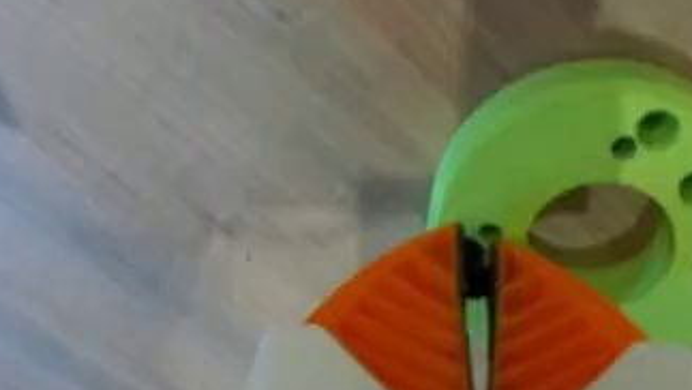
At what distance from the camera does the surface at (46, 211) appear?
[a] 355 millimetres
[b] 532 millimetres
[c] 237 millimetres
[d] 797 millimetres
c
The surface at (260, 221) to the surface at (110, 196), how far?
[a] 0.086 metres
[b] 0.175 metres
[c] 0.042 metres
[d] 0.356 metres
c
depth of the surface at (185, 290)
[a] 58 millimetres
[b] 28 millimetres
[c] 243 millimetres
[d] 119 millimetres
c
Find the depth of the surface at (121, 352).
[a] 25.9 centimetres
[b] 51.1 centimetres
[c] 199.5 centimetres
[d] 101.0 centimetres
a
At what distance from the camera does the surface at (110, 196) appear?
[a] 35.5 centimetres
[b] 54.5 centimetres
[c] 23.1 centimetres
c
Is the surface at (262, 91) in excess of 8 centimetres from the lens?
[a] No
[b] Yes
b
